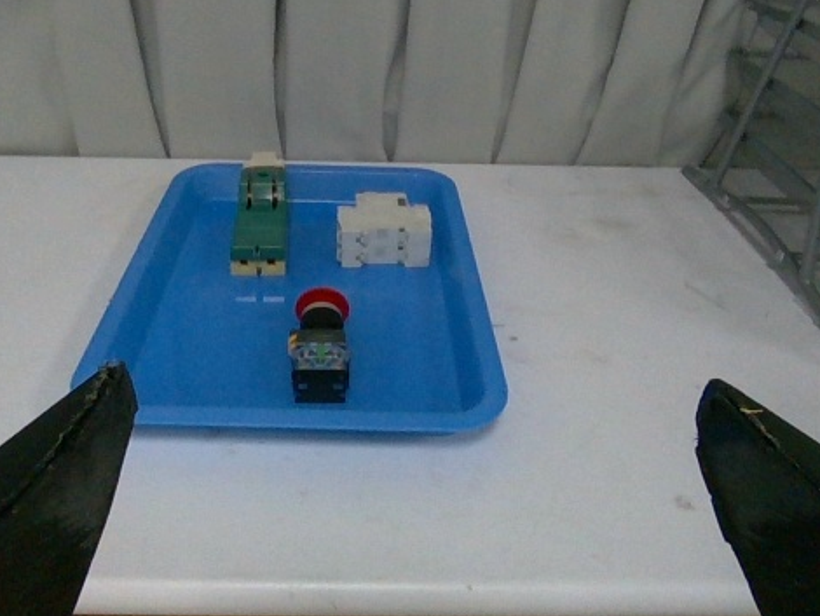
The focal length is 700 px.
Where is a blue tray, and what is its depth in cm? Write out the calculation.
Position in the image: (196, 330)
Edge pixels: (116, 292), (484, 302)
Size in the image = √((484 - 116)² + (302 - 292)²) = 368 px
Real size ≈ 26.7 cm
Depth = focal length · real size / size in the image = 700 · 26.7 / 368 = 50.8 cm
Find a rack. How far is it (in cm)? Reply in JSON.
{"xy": [808, 191], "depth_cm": 55.9}
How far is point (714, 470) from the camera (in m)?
0.094
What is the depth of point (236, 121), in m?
0.714
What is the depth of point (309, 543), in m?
0.372
